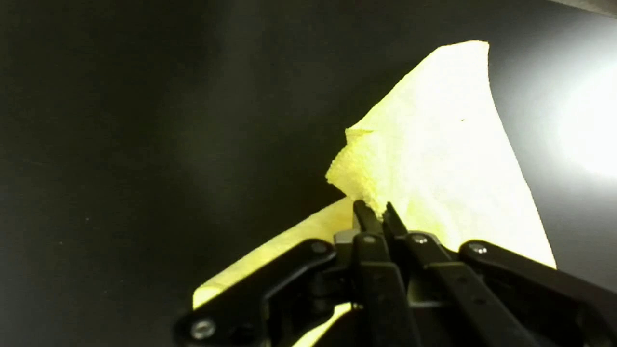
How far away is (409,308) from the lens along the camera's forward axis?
87 mm

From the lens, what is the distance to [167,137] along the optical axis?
9.80 inches

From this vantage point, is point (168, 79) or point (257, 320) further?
point (168, 79)

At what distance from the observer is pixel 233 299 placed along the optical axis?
95 millimetres

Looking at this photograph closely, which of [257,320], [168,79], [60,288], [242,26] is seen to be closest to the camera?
[257,320]

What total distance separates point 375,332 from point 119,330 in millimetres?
202

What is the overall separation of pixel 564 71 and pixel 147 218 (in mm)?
496

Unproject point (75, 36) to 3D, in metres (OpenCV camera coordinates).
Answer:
(-0.158, -0.094, 0.239)

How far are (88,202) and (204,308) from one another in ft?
0.57

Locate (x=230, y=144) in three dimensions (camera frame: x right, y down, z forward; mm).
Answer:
(-60, -23, 265)

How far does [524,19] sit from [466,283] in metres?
0.46

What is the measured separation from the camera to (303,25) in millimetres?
308

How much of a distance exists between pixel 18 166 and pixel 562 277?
27.5 centimetres

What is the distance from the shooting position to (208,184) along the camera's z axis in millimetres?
253

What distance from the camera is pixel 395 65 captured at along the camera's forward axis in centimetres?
33.8

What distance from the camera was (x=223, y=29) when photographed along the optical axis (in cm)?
28.0

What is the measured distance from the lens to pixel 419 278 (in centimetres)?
11.8

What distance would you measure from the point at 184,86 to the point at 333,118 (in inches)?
4.78

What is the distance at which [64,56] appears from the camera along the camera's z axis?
0.769ft

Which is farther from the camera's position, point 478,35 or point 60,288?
point 478,35

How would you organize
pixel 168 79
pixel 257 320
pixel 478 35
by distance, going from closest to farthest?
pixel 257 320 → pixel 168 79 → pixel 478 35

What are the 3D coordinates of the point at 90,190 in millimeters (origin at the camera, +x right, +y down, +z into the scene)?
(-140, 10, 225)

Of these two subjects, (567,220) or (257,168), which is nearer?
(257,168)
